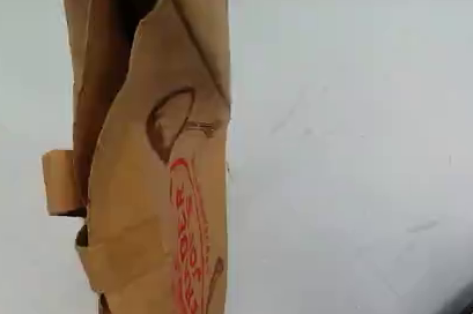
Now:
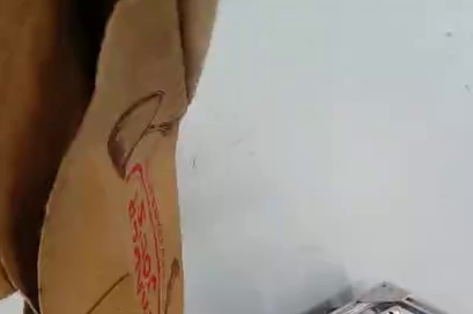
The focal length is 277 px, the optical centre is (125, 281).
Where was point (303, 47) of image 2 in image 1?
out of view
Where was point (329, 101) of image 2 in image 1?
[392, 27]
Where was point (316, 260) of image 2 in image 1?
[439, 238]
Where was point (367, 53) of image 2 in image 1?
out of view
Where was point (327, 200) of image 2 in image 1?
[433, 155]
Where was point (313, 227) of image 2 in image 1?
[424, 198]
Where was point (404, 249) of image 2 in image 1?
out of view
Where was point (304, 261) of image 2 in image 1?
[423, 244]
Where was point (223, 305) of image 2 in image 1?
out of view
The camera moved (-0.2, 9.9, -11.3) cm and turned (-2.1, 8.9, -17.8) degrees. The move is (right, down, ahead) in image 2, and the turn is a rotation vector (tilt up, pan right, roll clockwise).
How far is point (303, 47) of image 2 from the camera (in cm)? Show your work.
Same point in image 1: out of view, so can't triangulate
Depth ≈ 43.5 cm
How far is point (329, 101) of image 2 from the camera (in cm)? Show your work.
Same point in image 1: (392, 27)
Lens distortion: too large to triangulate
Depth ≈ 46.4 cm
